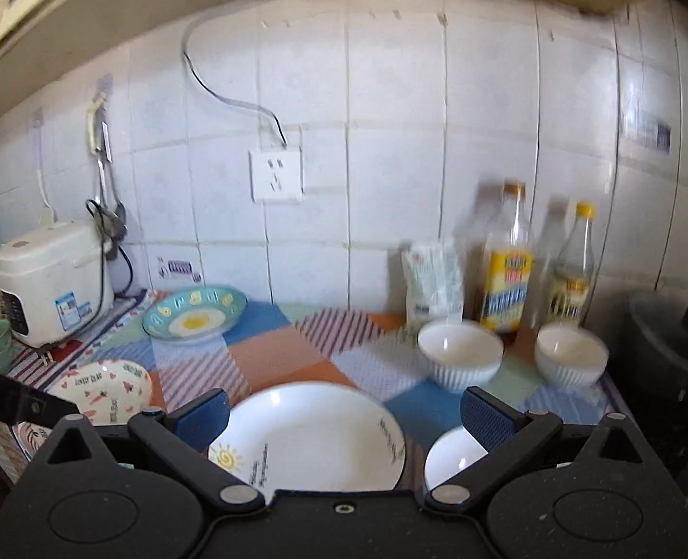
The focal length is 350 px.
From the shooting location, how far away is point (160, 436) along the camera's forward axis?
0.236ft

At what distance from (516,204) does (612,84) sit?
28.5cm

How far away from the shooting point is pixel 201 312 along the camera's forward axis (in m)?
0.65

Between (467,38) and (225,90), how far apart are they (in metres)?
0.39

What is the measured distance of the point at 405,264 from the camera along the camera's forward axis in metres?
0.57

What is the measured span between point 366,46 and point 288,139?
0.20 metres

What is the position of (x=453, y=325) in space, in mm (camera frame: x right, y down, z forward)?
(158, 64, 499)

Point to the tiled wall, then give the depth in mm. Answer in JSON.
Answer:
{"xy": [397, 145], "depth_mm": 518}

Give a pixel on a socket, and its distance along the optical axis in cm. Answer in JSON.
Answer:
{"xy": [277, 176], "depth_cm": 57.4}

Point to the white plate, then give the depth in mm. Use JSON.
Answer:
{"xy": [308, 439], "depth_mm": 373}

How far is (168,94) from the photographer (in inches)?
21.37

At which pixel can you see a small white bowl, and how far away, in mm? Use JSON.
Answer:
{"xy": [450, 461], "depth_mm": 302}

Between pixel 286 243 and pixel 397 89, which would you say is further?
pixel 286 243

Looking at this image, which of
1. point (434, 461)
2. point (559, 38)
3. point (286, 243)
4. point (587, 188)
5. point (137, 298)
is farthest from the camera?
point (137, 298)

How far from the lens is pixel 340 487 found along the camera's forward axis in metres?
0.32

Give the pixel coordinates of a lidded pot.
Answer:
(677,333)

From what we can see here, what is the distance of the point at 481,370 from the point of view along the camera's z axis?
39.9cm

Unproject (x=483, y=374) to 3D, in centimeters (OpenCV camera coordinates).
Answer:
(16.9, 11.2, 39.9)

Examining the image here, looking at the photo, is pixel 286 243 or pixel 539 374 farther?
pixel 286 243

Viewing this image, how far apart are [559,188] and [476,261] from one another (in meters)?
0.19

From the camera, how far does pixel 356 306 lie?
65.1 centimetres

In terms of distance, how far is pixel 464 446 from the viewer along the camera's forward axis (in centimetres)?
31.0
